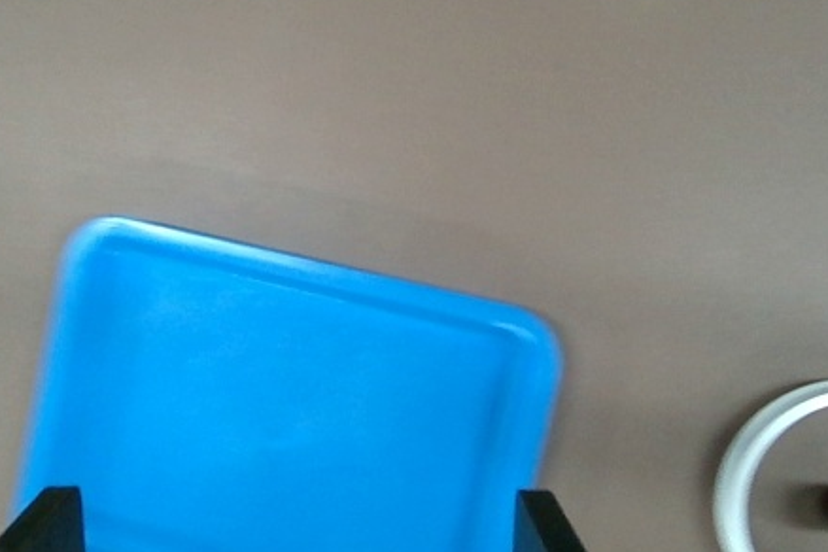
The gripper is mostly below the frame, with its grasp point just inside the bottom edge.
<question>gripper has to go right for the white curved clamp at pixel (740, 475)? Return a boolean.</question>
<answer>true</answer>
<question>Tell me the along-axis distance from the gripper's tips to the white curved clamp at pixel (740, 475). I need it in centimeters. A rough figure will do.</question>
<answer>approx. 27 centimeters</answer>
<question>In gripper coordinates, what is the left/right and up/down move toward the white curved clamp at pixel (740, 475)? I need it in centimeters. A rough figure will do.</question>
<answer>right 25 centimeters, then down 10 centimeters</answer>
